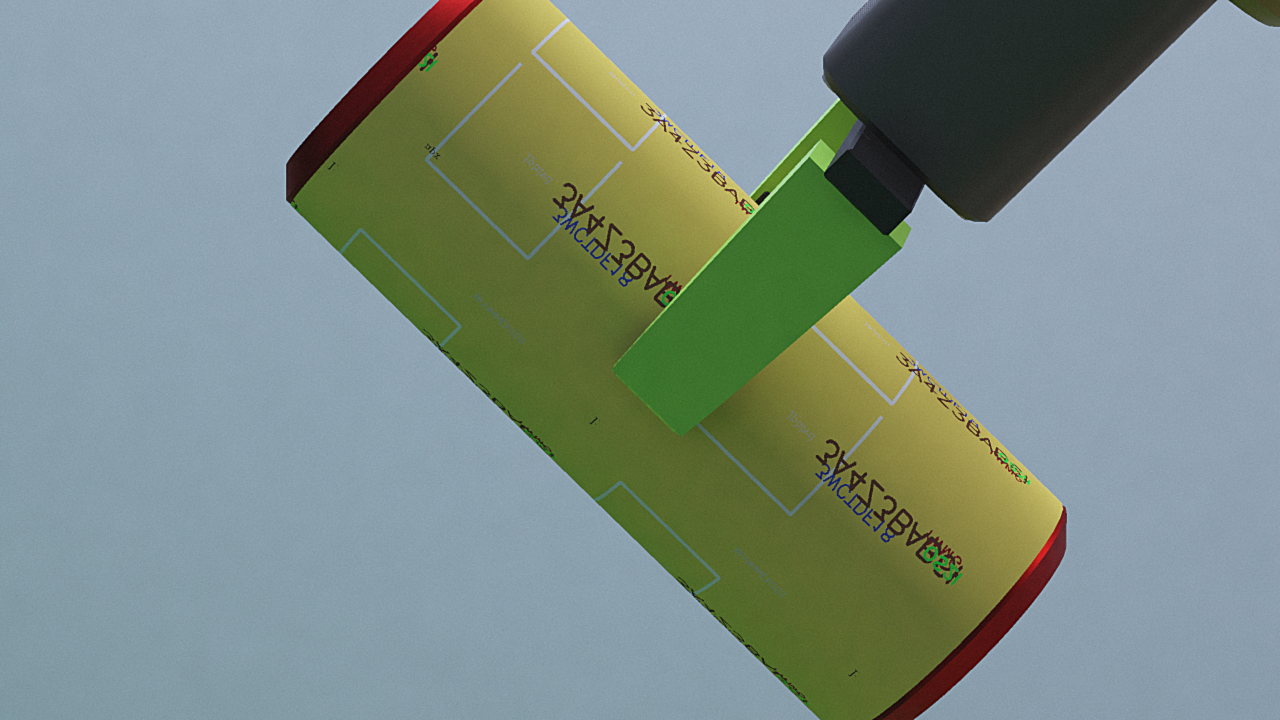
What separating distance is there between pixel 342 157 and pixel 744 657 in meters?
3.15

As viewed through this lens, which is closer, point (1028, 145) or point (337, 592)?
point (1028, 145)

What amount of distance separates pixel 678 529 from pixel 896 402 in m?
0.04

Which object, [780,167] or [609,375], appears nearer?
[609,375]

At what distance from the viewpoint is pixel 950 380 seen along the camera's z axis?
3.67 meters

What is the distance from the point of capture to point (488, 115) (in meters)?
0.57

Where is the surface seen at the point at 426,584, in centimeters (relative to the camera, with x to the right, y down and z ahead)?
(-21.7, 22.8, 374.5)

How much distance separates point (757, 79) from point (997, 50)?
3.13 m

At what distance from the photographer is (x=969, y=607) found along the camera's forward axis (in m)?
0.58

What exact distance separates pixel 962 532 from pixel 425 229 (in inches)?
3.82

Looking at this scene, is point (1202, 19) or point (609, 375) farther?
point (1202, 19)

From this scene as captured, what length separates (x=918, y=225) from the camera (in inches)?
144.15

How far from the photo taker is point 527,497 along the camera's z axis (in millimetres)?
3727

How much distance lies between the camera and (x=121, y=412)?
148.75 inches

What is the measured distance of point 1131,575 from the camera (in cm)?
365.0

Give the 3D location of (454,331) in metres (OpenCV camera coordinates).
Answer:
(-0.030, -0.005, 0.585)

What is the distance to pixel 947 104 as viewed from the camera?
21.82 inches

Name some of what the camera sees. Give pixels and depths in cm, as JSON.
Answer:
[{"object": "can", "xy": [571, 267], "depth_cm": 57.3}]
